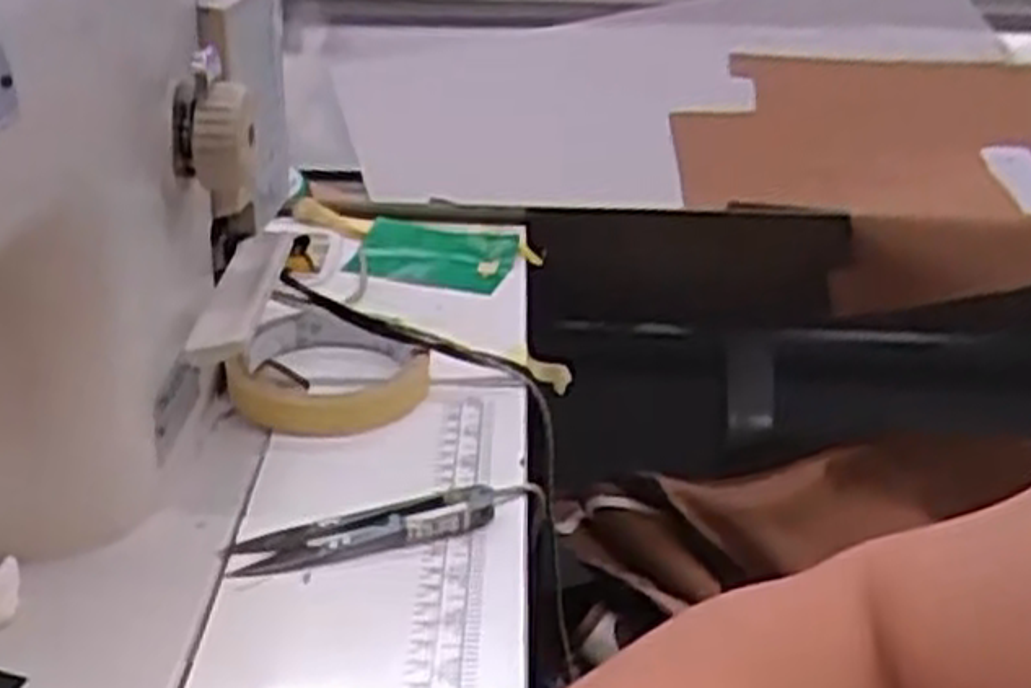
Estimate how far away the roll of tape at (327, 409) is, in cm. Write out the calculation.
Edges: (226, 391), (428, 391)
True span ≈ 9.2 cm
Span in pixels = 428 - 226 = 202 px
Focal length ≈ 1220 px
Depth = focal length × true span / span in pixels = 1220 × 9.2 / 202 = 55.6 cm
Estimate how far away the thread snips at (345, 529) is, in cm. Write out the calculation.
Edges: (226, 573), (494, 510)
True span ≈ 10.4 cm
Span in pixels = √((494 - 226)² + (573 - 510)²) = 275 px
Depth = focal length × true span / span in pixels = 1220 × 10.4 / 275 = 46.1 cm
